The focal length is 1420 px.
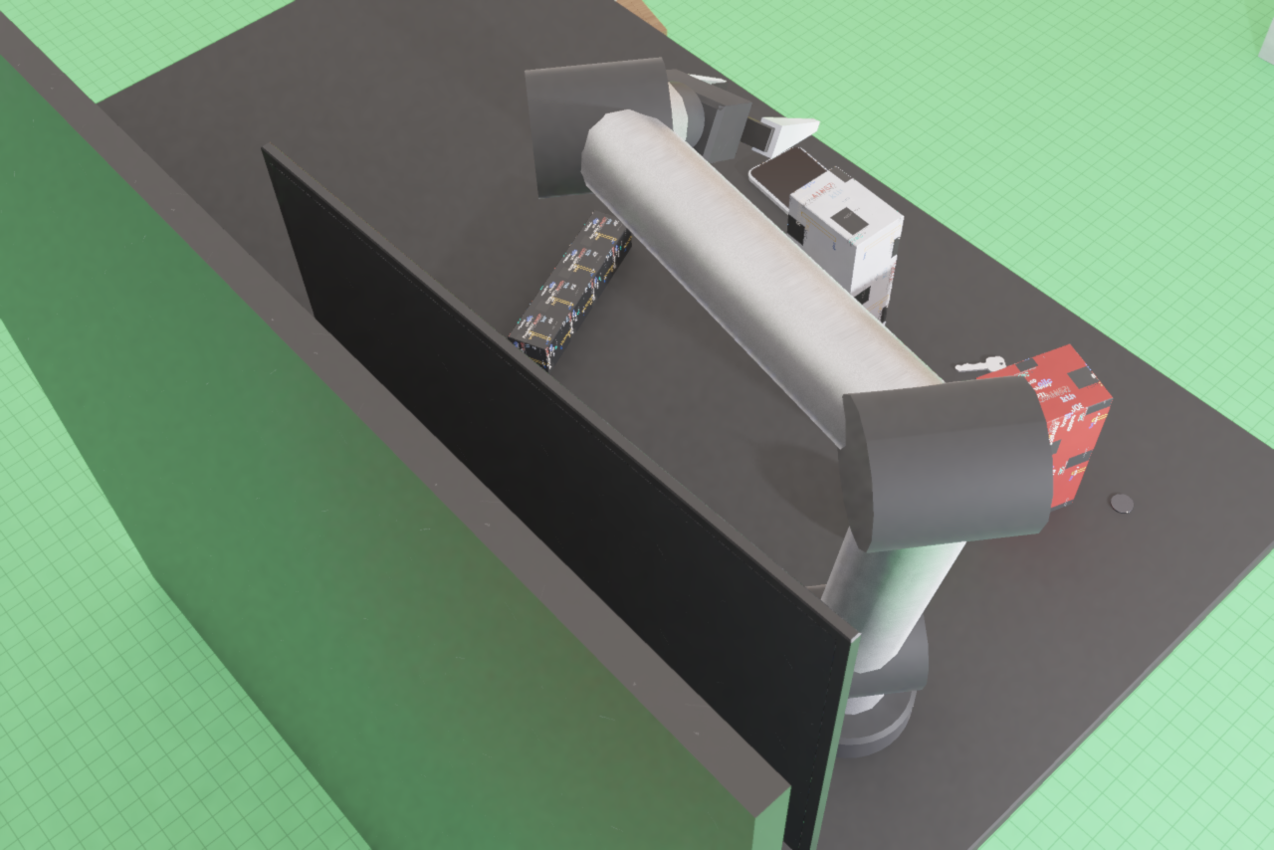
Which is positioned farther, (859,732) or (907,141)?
(907,141)

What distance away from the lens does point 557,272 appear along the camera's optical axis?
1.49m

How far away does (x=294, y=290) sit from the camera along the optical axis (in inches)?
60.47

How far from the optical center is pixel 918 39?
10.317ft

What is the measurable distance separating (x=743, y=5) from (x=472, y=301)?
194.7 cm

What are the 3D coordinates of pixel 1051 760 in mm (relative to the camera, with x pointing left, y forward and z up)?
(-349, 1193, -283)

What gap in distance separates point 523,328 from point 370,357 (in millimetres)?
393

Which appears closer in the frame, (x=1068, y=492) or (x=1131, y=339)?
(x=1068, y=492)

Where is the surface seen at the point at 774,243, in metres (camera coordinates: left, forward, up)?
(-0.088, 0.899, 0.115)

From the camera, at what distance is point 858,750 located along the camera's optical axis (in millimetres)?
1184

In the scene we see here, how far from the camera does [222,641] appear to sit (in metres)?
2.03

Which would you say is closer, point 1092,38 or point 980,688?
point 980,688

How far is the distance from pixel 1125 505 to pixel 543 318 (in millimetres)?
597

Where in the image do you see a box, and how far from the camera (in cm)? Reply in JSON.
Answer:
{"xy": [571, 290], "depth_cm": 147.1}

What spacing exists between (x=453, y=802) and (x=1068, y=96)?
93.16 inches

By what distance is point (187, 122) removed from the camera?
170.3cm

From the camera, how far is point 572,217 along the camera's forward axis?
1590 mm

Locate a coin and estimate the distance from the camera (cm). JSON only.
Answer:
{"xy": [1122, 504], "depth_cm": 134.1}

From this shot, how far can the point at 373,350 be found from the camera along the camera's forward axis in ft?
3.43
